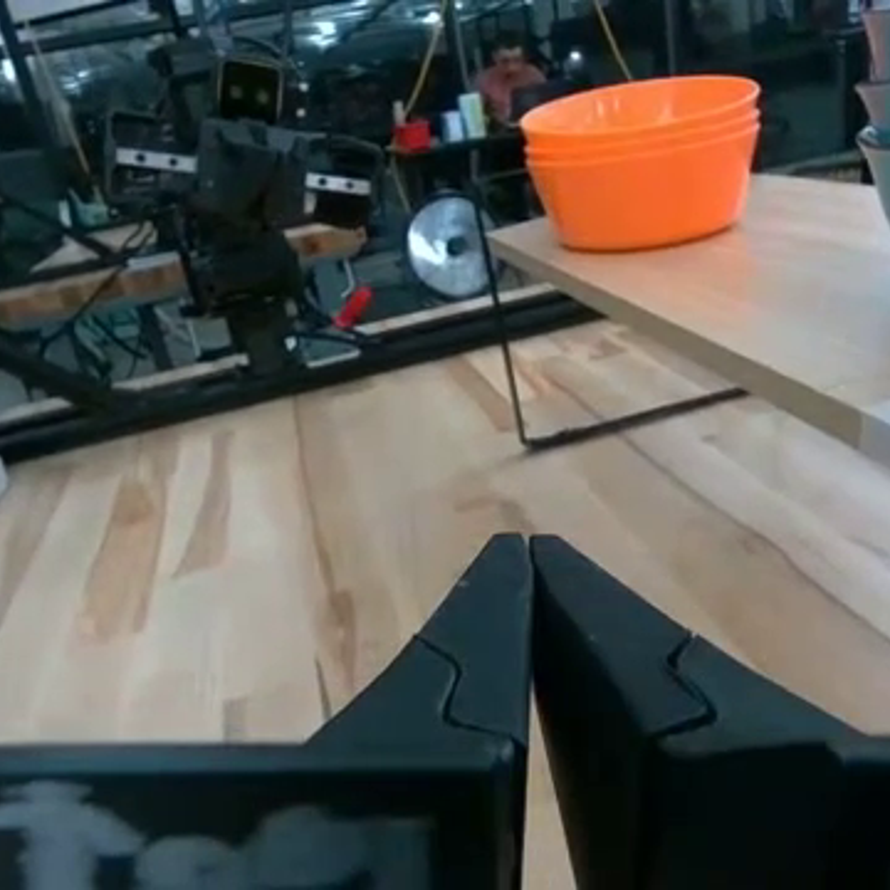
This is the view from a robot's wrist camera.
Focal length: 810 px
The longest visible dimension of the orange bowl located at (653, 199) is 10 cm.
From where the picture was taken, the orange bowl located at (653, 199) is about 38 cm away.
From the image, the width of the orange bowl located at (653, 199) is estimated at 5 cm.
